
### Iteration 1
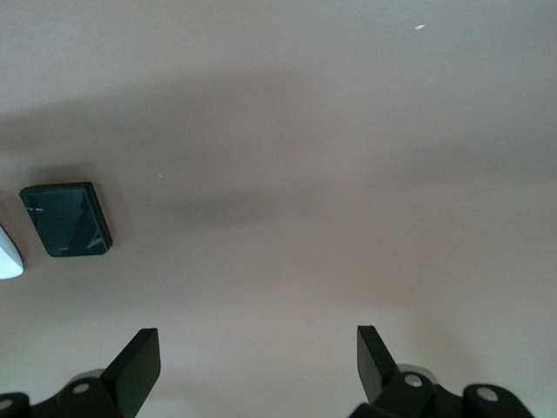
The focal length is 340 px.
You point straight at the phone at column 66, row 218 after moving 21.5 cm to the left and 2.9 cm up.

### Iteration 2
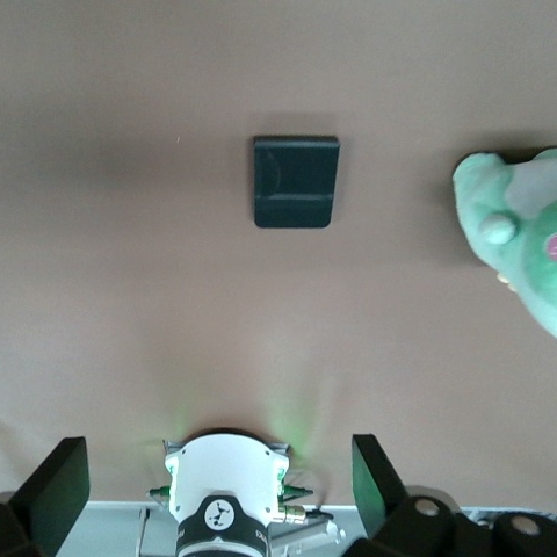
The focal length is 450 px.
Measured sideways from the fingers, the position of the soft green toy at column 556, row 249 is 20.2 cm to the right.
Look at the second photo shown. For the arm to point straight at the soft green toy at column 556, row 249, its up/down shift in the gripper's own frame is 6.6 cm up.
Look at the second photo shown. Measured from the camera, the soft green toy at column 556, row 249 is 27.6 cm away.
